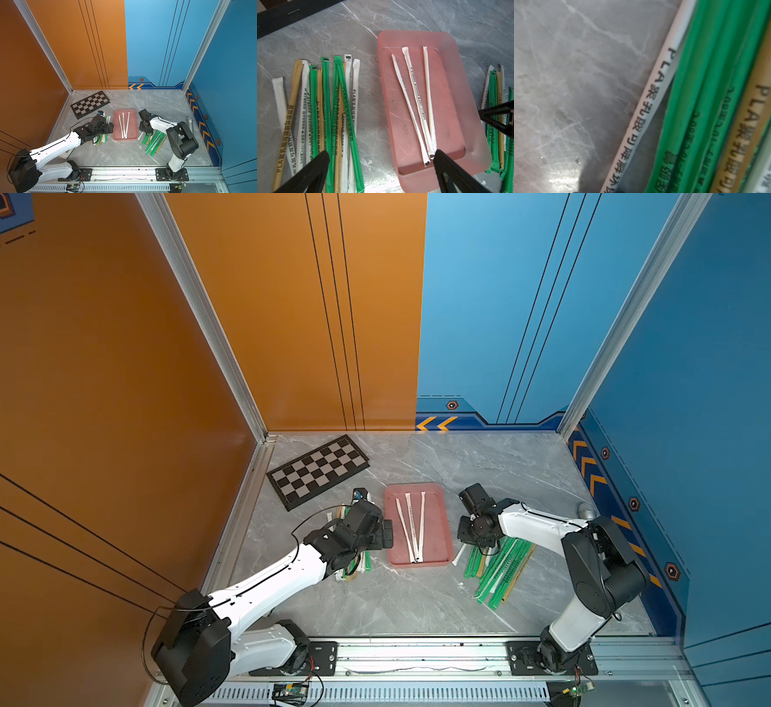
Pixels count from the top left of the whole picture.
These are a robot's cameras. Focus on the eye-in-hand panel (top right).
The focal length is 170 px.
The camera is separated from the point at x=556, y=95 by 8.0 cm.
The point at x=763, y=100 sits 8.4 cm from the camera.
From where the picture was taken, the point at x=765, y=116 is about 8.7 cm away.
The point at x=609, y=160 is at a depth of 8.9 cm.
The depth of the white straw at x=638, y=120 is 8.5 cm.
